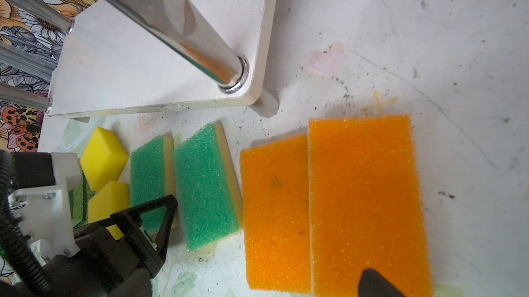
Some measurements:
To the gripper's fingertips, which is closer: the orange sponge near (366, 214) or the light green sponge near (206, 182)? the orange sponge
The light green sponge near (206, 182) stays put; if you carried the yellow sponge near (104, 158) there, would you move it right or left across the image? right
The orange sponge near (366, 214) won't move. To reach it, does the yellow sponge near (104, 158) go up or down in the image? down
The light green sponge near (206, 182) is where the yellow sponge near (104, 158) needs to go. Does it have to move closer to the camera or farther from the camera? closer
